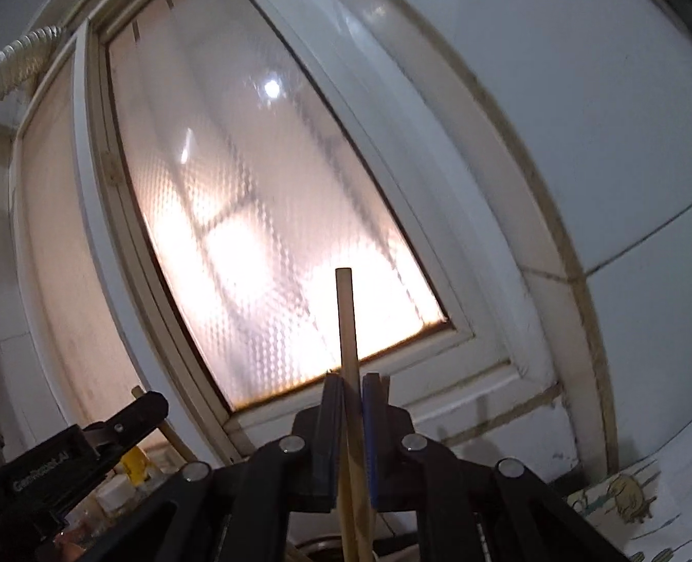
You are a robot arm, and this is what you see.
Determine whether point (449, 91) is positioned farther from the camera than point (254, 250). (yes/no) no
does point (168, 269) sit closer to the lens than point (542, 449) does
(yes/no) no
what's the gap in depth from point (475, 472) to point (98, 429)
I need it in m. 0.026 meters
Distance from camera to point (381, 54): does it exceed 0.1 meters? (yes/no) yes
